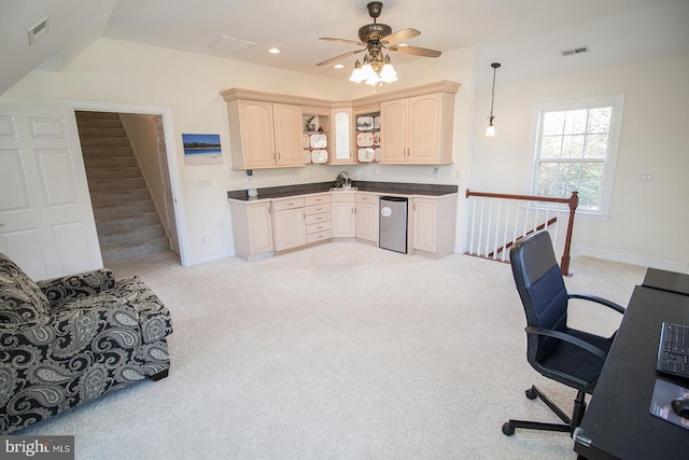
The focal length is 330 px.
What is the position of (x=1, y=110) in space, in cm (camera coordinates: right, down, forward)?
(-325, -113, 313)

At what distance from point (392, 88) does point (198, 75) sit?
2895 millimetres

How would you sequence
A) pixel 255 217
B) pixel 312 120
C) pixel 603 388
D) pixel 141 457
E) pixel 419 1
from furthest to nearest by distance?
pixel 312 120
pixel 255 217
pixel 419 1
pixel 141 457
pixel 603 388

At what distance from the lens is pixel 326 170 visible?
242 inches

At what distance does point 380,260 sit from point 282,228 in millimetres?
1551

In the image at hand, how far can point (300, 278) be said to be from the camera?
4.15 meters

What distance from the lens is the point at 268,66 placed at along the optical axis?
199 inches

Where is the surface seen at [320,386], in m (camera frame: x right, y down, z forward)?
(-0.16, 1.05, 2.21)

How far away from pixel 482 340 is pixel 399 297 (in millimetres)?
1015

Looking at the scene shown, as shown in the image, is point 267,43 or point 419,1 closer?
point 419,1

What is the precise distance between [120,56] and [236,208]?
7.31 ft

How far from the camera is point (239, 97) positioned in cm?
450

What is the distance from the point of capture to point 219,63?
4586 millimetres

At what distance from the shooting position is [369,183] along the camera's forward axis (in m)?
6.04

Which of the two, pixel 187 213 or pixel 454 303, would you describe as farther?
pixel 187 213

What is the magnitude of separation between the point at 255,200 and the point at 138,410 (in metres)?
3.10

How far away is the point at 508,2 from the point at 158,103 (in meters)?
4.05

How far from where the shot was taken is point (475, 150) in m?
6.22

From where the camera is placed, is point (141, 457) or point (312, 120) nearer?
point (141, 457)

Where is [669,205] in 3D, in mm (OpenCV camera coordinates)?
(4168, -318, 4238)

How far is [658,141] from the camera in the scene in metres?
4.24

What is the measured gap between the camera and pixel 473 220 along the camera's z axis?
16.2 ft

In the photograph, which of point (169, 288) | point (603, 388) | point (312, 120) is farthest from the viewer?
point (312, 120)
